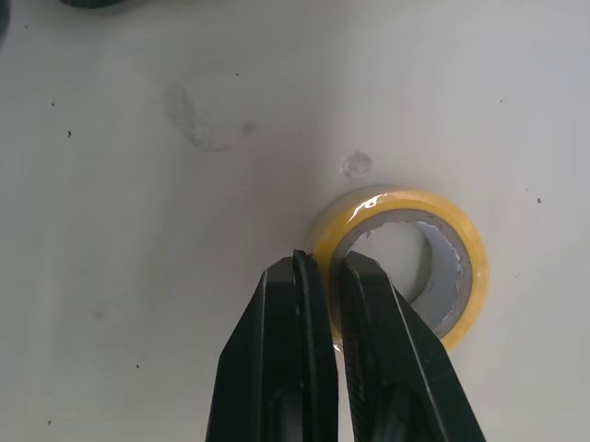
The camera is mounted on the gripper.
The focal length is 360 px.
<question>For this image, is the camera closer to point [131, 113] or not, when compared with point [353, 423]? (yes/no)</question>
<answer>no</answer>
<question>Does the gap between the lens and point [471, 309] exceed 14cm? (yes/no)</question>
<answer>no</answer>
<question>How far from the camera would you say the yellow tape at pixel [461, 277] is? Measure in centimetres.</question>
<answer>9.5cm</answer>
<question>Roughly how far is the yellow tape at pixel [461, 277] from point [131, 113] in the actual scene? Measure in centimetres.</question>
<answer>9.8cm</answer>
